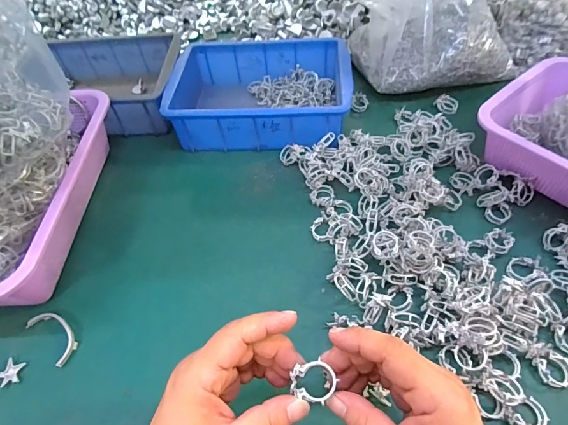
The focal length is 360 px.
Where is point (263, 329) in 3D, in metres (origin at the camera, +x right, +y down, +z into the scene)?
(-0.013, 0.073, 0.223)

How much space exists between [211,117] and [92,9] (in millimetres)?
439

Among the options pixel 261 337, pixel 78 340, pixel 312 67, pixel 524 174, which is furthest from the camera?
pixel 312 67

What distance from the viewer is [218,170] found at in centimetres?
47.9

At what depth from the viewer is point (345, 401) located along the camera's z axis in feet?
0.723

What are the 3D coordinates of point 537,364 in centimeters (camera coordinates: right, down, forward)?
(21.3, 12.8, 30.0)

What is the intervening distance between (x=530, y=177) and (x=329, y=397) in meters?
0.339

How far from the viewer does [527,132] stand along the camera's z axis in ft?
1.391

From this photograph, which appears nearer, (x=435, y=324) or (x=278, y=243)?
(x=435, y=324)

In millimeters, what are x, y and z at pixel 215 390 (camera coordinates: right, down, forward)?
(-41, 106, 213)

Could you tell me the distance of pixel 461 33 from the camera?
485mm

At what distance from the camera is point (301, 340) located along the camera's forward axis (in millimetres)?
334

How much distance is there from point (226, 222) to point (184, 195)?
0.072 m

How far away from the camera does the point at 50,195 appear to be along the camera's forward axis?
35.7 centimetres

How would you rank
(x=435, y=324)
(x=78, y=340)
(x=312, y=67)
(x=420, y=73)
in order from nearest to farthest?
(x=435, y=324) < (x=78, y=340) < (x=420, y=73) < (x=312, y=67)

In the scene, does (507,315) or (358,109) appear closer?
(507,315)

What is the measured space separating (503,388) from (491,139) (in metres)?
0.266

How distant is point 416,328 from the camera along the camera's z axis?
0.312 meters

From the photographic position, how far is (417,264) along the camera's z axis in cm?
34.9

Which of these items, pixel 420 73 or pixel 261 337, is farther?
pixel 420 73

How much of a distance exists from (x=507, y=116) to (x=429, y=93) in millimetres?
138

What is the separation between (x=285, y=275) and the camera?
37.7 cm

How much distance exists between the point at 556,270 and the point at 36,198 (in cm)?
51.2
